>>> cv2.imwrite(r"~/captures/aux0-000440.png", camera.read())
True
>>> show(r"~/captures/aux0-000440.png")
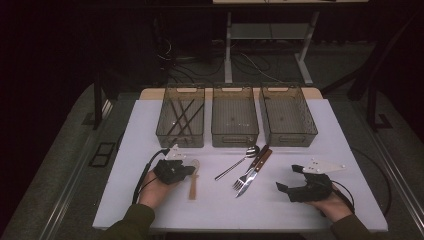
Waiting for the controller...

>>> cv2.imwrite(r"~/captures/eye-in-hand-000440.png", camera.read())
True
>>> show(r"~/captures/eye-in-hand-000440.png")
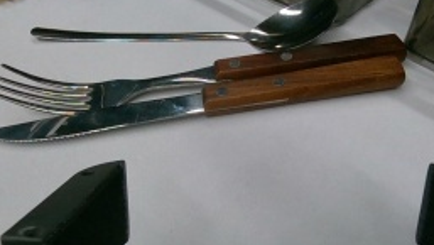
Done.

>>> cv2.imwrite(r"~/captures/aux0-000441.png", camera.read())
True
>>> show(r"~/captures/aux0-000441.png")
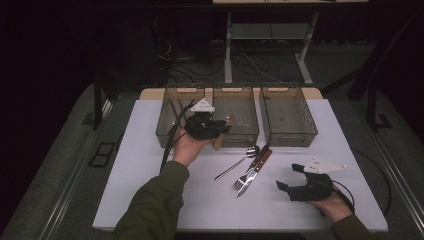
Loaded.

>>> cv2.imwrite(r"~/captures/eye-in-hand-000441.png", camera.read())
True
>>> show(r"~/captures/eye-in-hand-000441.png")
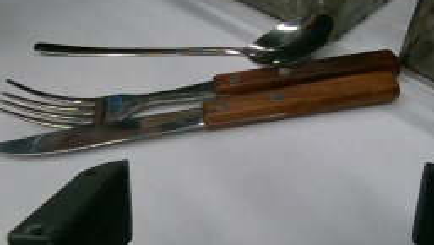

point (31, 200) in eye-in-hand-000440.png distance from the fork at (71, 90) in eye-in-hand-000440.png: 6.5 cm.
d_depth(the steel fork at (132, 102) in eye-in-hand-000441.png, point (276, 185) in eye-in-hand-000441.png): 4.1 cm.
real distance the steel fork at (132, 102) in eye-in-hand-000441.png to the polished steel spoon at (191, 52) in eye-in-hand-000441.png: 5.1 cm.
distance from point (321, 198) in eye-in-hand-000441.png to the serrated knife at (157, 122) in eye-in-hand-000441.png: 8.5 cm.
